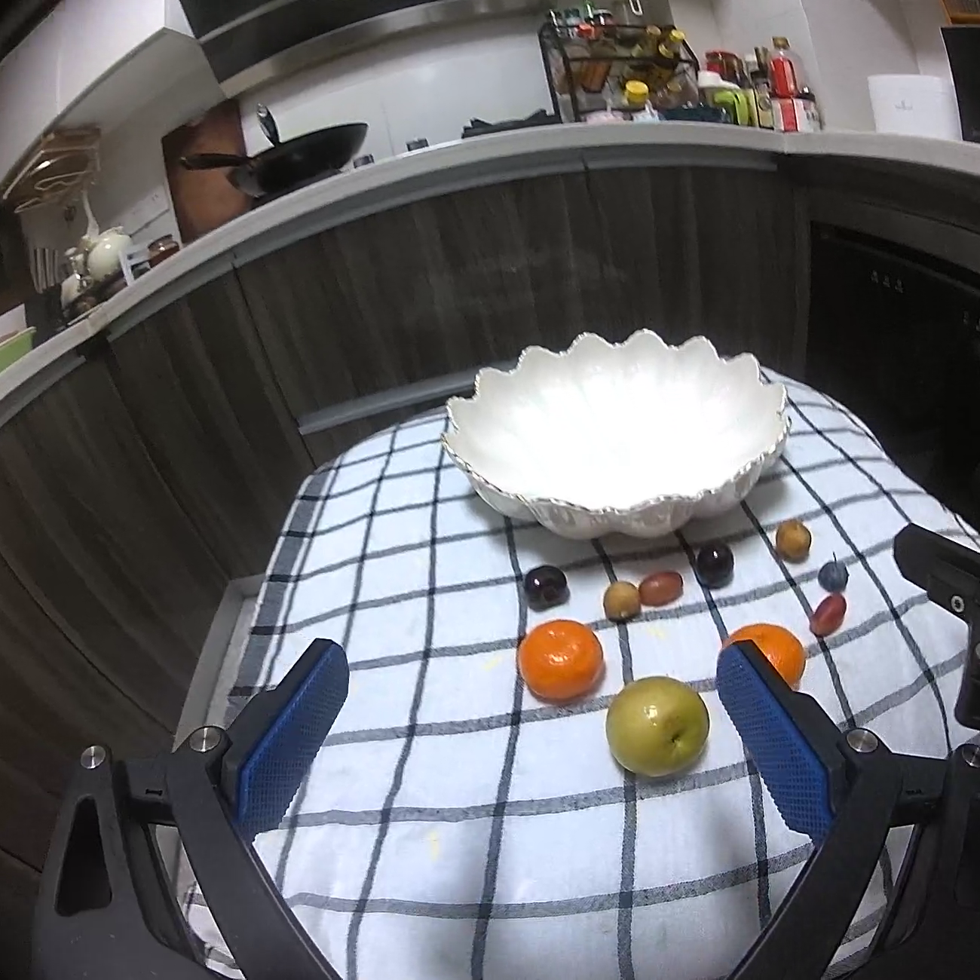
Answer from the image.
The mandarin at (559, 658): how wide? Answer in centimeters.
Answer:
4 cm wide.
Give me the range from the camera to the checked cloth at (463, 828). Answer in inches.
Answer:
Its depth is about 7 in.
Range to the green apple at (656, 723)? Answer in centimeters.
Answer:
Estimated at 18 cm.
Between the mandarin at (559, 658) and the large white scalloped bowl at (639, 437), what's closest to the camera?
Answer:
The mandarin sits closer.
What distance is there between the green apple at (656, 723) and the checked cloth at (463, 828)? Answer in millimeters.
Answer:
Estimated: 108 mm.
